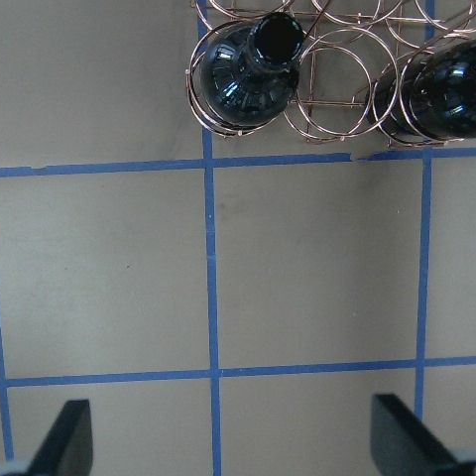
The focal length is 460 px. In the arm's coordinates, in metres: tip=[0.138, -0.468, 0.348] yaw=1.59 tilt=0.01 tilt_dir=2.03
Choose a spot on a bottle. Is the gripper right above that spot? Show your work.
Bottle: pixel (256, 96)
Where the gripper would land: (203, 262)
Offset right in the image ≈ 0.034 m
Offset up in the image ≈ 0.139 m
Image right, in the arm's axes = (cos(yaw), sin(yaw)) = (cos(1.59), sin(1.59)) = (-0.019, 1.000)
Image up, in the arm's axes = (-sin(yaw), cos(yaw)) = (-1.000, -0.019)
Move = offset right × image right + offset up × image up = 0.034 × (-0.019, 1.000) + 0.139 × (-1.000, -0.019) = (-0.140, 0.031) m
Target = tip + move = (0.138, -0.468) + (-0.140, 0.031) = (-0.002, -0.437) m
Length of the move = √((-0.140)² + 0.031²) = 0.143 m
Lined up (within 0.02 m)? 0.143 ≥ 0.02, so no
